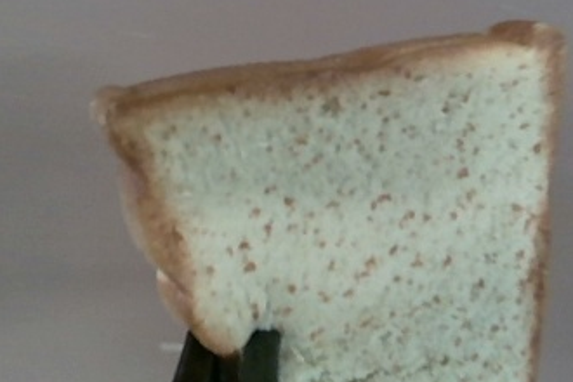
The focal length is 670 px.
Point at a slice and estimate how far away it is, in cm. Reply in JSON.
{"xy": [363, 226], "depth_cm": 15.5}
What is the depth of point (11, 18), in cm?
35.6
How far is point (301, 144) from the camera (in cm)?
14.5
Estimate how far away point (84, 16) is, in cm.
36.2
